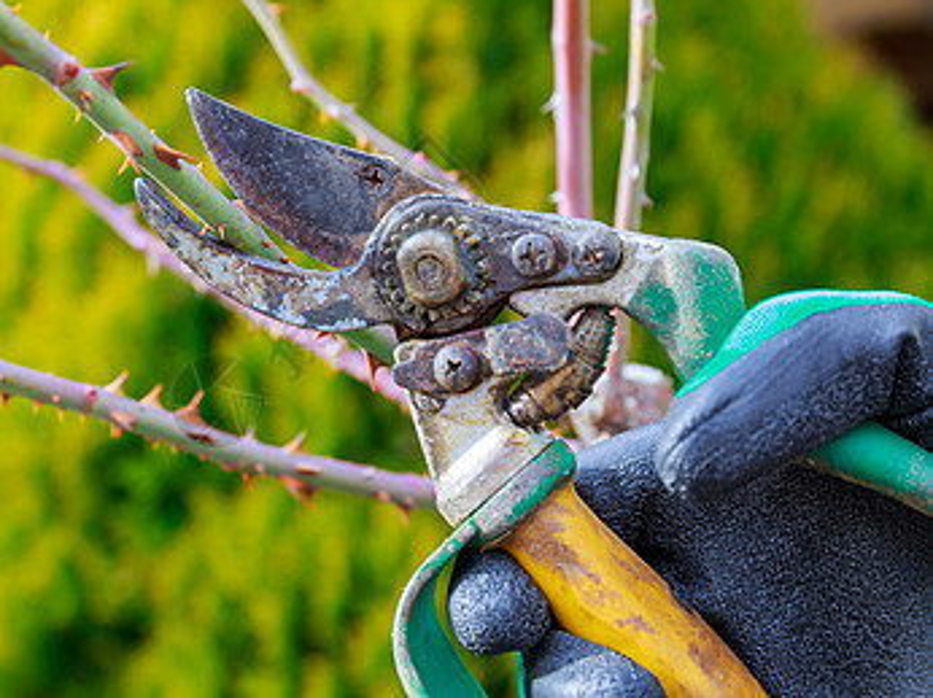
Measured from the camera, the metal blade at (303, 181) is 0.450 m away.
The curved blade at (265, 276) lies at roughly 0.445 m from the camera.
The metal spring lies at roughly 0.443 m from the camera.
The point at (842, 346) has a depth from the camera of 0.413 m.
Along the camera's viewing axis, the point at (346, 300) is 0.442 m out.
